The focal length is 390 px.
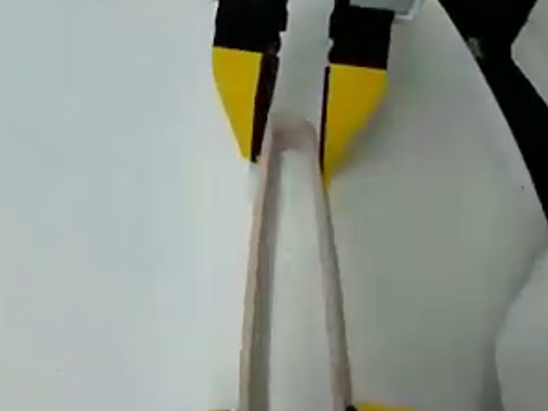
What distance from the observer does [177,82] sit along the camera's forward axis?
7.86 inches

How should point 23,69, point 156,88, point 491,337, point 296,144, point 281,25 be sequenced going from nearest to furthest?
point 491,337 < point 281,25 < point 296,144 < point 156,88 < point 23,69

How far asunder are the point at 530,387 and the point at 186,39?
0.811 ft

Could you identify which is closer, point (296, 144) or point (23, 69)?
point (296, 144)

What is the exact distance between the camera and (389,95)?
183 millimetres

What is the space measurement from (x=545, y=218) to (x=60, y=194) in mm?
225

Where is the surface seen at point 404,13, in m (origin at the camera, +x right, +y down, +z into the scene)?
(0.046, -0.069, 0.124)

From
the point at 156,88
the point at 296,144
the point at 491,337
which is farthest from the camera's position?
the point at 156,88

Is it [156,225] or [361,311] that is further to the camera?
[156,225]

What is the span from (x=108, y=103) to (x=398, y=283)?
0.565ft

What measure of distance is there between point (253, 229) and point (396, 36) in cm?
14.6

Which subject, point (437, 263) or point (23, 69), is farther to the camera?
point (23, 69)

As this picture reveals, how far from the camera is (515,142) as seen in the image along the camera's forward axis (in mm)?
166

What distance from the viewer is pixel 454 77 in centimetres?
18.8

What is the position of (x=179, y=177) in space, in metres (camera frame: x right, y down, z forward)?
(-0.041, -0.012, 0.168)

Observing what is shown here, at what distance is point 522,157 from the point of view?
16.5 cm

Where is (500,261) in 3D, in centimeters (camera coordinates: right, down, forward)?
(9.0, 2.1, 13.7)

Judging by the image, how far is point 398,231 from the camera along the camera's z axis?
148 millimetres

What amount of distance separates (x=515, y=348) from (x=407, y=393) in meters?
0.046

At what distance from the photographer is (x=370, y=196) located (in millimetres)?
156

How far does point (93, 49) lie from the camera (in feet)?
0.750

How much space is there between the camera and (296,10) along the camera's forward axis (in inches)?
8.89

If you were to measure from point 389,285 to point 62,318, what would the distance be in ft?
0.428
